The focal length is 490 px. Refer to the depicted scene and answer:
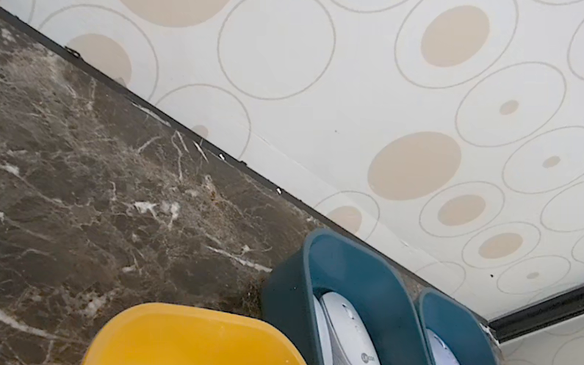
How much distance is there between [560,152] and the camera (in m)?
0.581

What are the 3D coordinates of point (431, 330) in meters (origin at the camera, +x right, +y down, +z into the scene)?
(0.157, 0.161, 0.560)

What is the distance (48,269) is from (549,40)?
0.452 m

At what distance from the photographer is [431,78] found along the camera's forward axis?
493 mm

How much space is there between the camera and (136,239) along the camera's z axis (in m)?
0.343

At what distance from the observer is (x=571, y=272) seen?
2.537 feet

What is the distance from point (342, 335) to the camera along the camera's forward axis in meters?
0.428

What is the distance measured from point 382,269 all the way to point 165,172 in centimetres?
21.8

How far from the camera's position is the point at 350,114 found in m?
0.513

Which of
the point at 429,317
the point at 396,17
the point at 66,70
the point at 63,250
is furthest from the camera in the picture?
the point at 429,317

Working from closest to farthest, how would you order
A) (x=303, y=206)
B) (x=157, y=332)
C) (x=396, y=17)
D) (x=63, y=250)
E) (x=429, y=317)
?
(x=157, y=332)
(x=63, y=250)
(x=396, y=17)
(x=429, y=317)
(x=303, y=206)

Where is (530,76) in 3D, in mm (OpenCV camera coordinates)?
(225, -90, 501)

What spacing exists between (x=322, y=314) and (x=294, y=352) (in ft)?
0.414

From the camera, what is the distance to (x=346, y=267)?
1.497 ft

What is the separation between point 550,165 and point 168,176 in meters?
0.443

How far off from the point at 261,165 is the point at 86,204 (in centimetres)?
24.6

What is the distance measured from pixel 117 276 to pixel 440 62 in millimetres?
341

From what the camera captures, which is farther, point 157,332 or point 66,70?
point 66,70

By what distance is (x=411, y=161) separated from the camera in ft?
1.876

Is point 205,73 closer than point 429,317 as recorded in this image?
Yes

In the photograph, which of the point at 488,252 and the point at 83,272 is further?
the point at 488,252

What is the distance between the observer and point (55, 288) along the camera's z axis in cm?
27.9

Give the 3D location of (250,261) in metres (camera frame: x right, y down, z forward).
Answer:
(-0.037, 0.067, 0.426)
